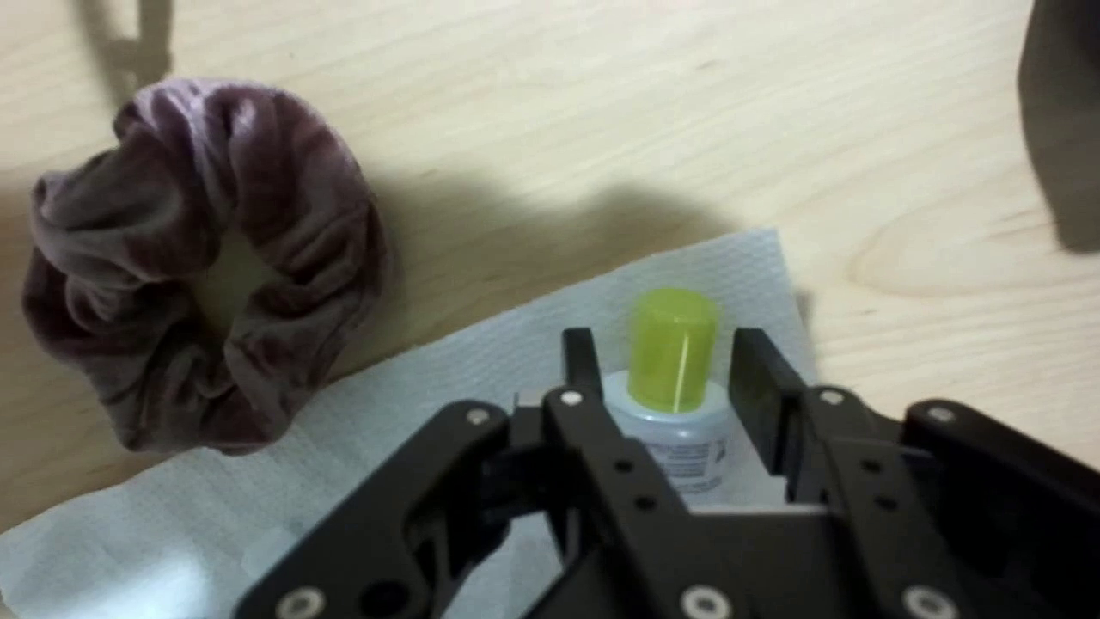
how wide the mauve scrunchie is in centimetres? 8.8
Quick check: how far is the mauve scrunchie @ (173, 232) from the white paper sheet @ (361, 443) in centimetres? 8.6
